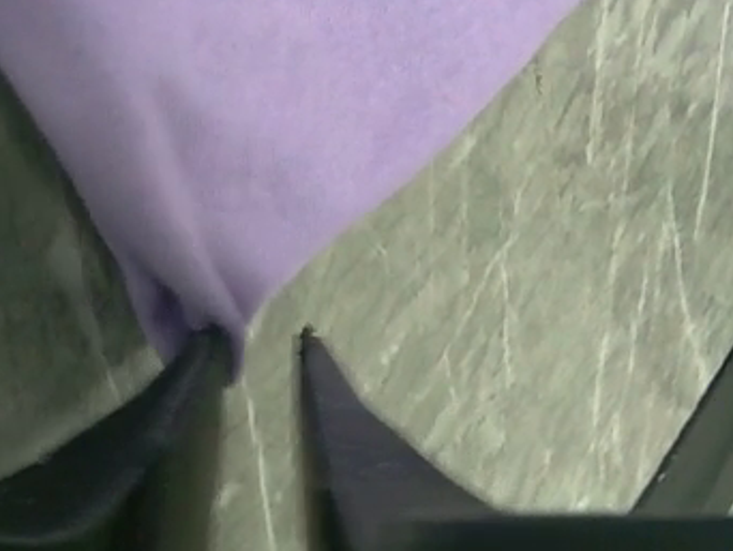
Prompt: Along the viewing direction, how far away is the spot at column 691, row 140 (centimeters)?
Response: From the viewpoint of this photo, the spot at column 691, row 140 is 34.8 cm away.

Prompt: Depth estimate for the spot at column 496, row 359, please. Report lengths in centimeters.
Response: Relative to the camera, the spot at column 496, row 359 sits at a depth of 27.0 cm.

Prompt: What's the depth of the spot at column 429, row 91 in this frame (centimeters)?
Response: Seen from the camera, the spot at column 429, row 91 lies at a depth of 17.4 cm.

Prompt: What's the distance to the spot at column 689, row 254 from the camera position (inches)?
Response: Along the camera's viewing axis, the spot at column 689, row 254 is 14.9 in out.

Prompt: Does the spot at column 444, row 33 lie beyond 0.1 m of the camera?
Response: yes

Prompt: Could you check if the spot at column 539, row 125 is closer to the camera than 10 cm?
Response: no

